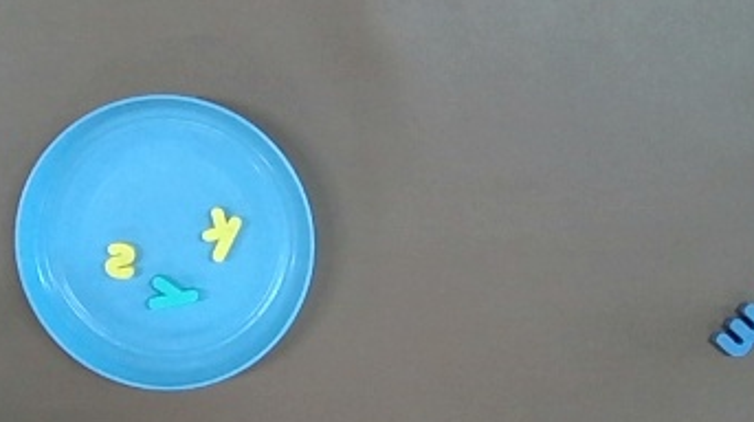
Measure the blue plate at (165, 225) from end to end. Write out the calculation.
Actual span ≈ 19.6 cm
Opposite edges: (16, 241), (313, 241)
Apparent span = 313 − 16 = 297 px
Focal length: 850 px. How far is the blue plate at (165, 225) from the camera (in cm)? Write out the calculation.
Distance = focal length × actual span ÷ apparent span = 850 × 19.6 ÷ 297 = 56.1 cm
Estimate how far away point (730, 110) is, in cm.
56.7
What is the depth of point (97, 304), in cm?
58.4
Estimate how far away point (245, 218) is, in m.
0.576
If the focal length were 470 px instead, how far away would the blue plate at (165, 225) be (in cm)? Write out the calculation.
Distance = focal length × actual span ÷ apparent span = 470 × 19.6 ÷ 297 = 31.0 cm
